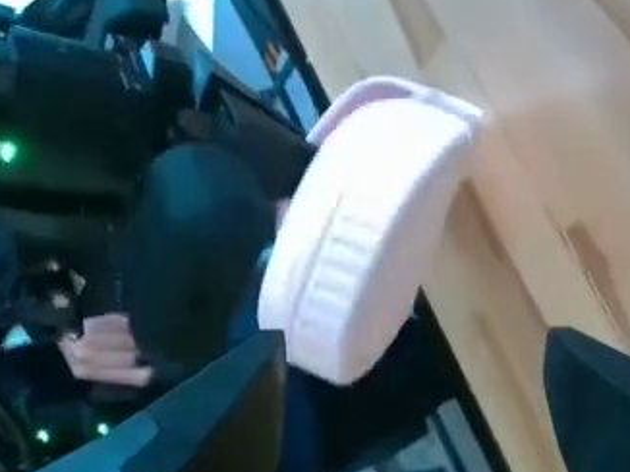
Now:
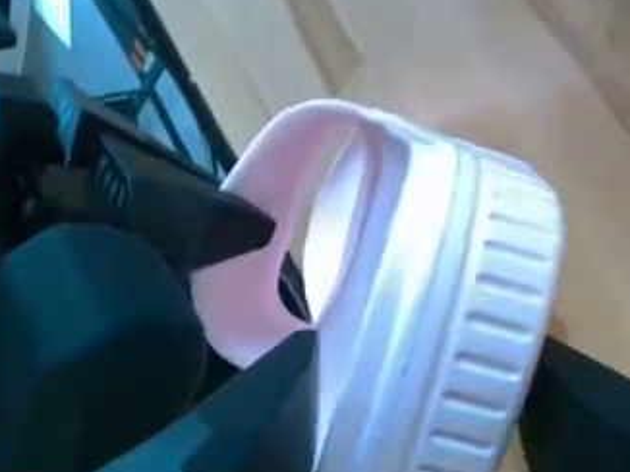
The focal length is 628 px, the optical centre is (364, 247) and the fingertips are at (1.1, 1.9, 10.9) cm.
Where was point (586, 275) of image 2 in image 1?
[624, 216]
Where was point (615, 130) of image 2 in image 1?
out of view
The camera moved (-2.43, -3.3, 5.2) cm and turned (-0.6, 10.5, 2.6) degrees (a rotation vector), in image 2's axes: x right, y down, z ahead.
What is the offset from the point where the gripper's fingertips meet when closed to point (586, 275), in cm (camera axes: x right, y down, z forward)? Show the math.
Match in image 1: (624, 216)
Lens distortion: small
Corrected for the turn = (624, 216) rotated by (0.6, -10.5, -2.6) degrees = (496, 203)
Disparity in x = 496 - 586 = -90 px
Pixels from centre = 496 - 364 = 132 px
Depth = (focal length * move right - pixels from centre * move ahead) / disparity = (628 * (-2.43) - 132 * 5.2) / (-90) = (-1526.04 - 686.4) / (-90) = -2212.44 / (-90) = 24.6 cm
Right of the camera = (x - centre x) * depth / focal length = (586 - 364) * 24.6 / 628 = 8.7 cm
Down from the camera = (y - centre y) * depth / focal length = (275 - 247) * 24.6 / 628 = 1.1 cm
Offset = (right, down, depth) - fingertips = (8.7, 1.1, 24.6) - (1.1, 1.9, 10.9) = (7.6, -0.8, 13.7) cm
Between the fingers? no
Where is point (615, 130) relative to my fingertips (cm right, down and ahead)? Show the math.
Match in image 1: out of view, so can't triangulate
Depth by eye ≈ 22.1 cm
Right of the camera = (x - centre x) * depth / focal length = (615 - 364) * 22.1 / 628 = 8.8 cm
Down from the camera = (y - centre y) * depth / focal length = (130 - 247) * 22.1 / 628 = -4.1 cm
Offset = (right, down, depth) - fingertips = (8.8, -4.1, 22.1) - (1.1, 1.9, 10.9) = (7.7, -6.0, 11.2) cm
Between the fingers? no
